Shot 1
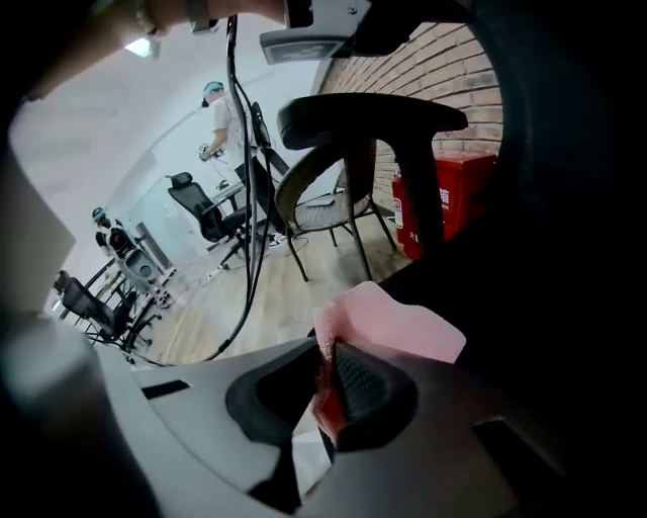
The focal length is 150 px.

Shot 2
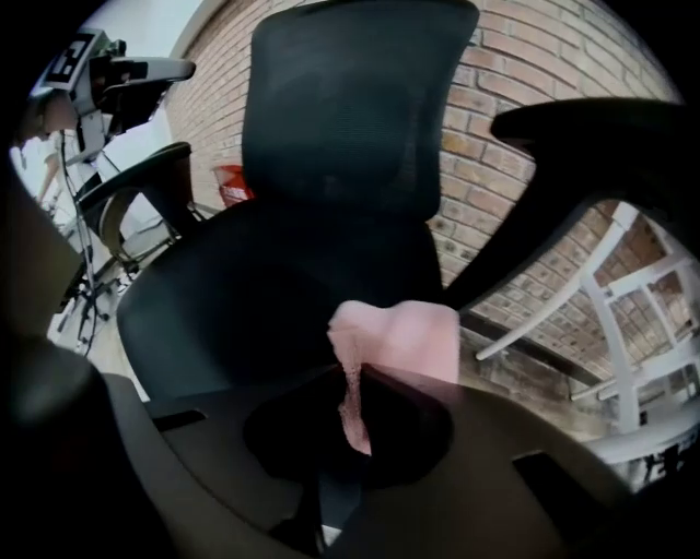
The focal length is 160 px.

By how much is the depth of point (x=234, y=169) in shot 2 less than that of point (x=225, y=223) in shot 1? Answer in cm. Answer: 101.6
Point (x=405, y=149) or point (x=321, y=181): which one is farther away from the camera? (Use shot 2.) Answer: point (x=321, y=181)
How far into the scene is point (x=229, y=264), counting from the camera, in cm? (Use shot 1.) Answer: 177.0
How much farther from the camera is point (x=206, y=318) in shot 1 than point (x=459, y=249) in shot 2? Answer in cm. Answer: 54.5
